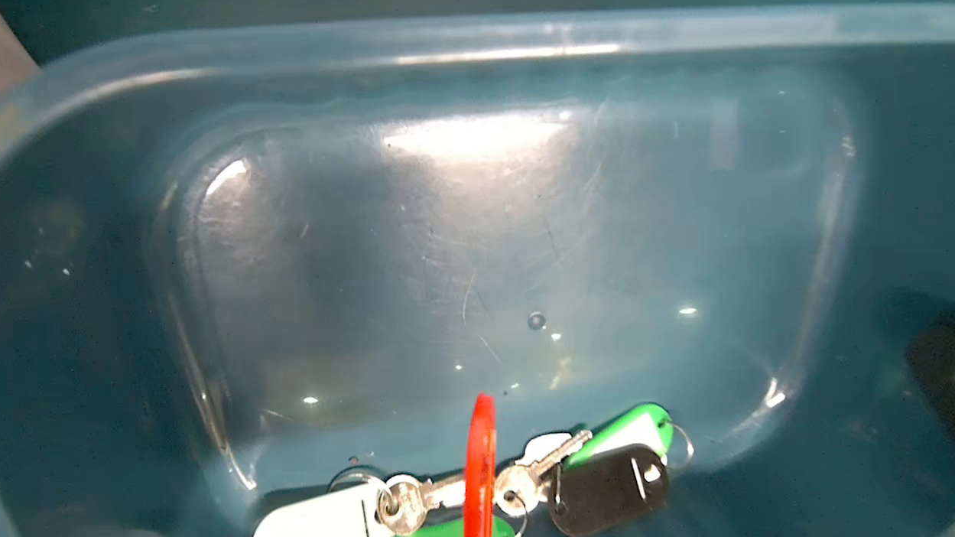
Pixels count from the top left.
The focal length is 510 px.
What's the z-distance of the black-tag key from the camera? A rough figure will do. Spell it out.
Nineteen centimetres
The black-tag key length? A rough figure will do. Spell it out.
Five centimetres
